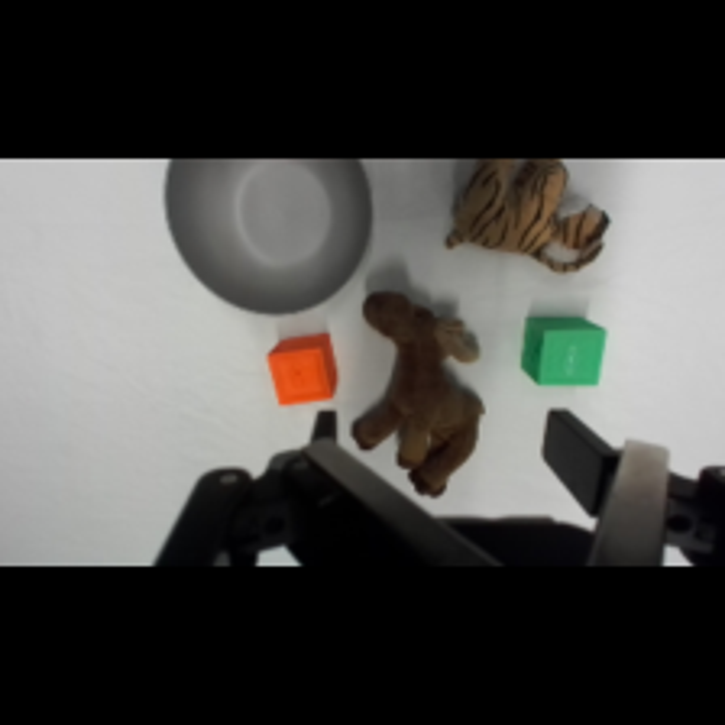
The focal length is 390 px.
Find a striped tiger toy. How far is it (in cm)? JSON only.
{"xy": [503, 208], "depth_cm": 31.8}
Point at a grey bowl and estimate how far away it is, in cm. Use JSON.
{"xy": [263, 234], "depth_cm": 38.8}
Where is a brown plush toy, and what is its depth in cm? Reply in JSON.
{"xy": [435, 422], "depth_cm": 37.9}
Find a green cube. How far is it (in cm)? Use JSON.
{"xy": [558, 351], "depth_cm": 36.2}
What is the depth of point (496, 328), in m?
0.41
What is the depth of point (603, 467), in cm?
11.1
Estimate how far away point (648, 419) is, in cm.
43.2
